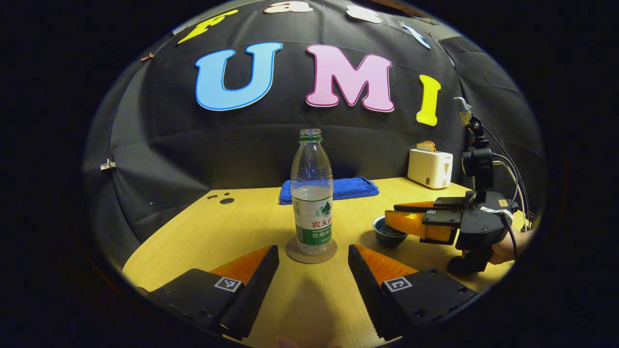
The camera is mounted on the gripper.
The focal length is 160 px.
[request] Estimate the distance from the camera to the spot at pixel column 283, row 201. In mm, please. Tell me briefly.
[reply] I'd estimate 464 millimetres.
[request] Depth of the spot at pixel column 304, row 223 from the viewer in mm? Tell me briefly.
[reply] I'd say 221 millimetres.
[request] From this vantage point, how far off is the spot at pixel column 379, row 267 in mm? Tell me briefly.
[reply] Looks like 95 millimetres.
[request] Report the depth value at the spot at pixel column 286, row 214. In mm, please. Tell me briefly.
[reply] I'd say 407 millimetres.
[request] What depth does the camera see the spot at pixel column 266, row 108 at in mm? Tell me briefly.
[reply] It's 451 millimetres away.
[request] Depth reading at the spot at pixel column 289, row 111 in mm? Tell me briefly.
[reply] Roughly 470 millimetres.
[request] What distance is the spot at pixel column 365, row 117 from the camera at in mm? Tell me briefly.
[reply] Roughly 520 millimetres from the viewpoint.
